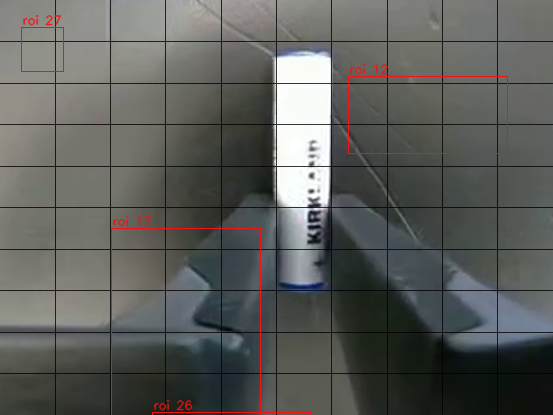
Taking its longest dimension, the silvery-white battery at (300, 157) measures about 4.2 centimeters.
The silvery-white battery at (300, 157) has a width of 1.0 centimeters.
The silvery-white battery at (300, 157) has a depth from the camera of 9.9 centimeters.
